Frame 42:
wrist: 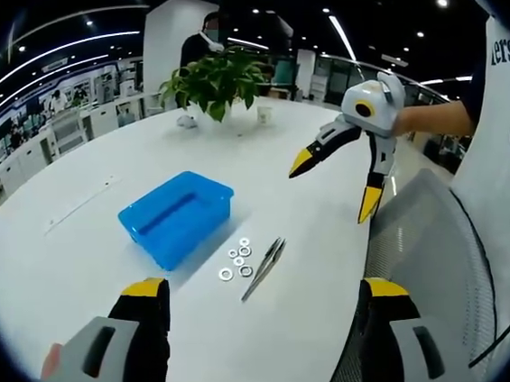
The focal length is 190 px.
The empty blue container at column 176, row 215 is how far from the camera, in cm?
32 cm
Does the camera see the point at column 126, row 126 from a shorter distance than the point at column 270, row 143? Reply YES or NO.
NO
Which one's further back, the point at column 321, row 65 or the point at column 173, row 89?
the point at column 321, row 65
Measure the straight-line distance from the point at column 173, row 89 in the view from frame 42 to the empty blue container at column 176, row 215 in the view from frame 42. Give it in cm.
49 cm
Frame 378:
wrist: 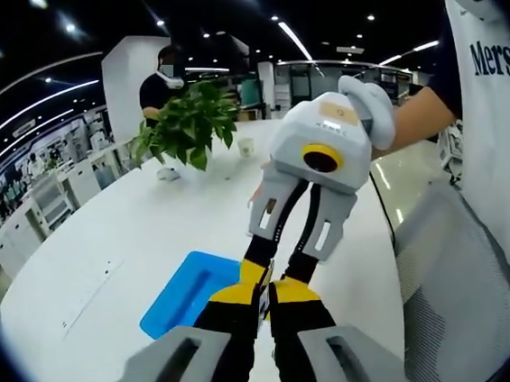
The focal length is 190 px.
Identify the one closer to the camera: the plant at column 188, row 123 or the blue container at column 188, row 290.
the blue container
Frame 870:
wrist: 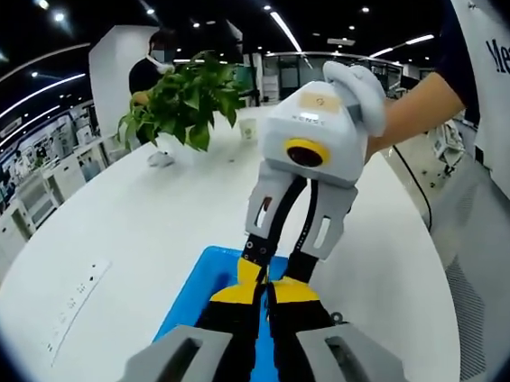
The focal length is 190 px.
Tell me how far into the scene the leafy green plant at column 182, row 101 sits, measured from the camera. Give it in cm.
40 cm
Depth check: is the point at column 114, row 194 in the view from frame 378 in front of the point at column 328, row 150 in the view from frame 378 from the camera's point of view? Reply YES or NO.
NO
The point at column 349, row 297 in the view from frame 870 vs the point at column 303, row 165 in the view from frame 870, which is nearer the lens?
the point at column 303, row 165 in the view from frame 870
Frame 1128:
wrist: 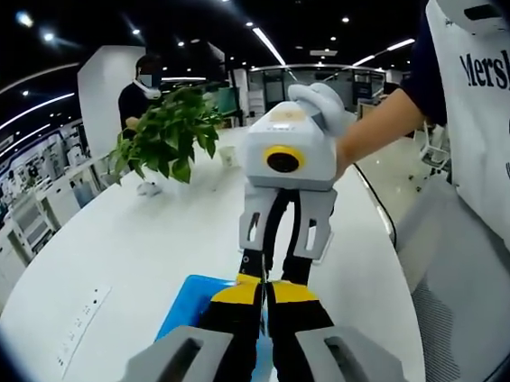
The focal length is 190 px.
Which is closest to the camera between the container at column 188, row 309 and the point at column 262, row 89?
the container at column 188, row 309
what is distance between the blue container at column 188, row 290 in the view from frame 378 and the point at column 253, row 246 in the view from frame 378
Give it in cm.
21 cm
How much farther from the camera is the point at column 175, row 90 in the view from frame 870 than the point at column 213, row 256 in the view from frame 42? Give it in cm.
16 cm
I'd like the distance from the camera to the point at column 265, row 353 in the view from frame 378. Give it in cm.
18 cm
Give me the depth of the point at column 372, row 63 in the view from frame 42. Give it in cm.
406 cm
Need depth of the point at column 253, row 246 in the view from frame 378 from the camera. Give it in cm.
15 cm
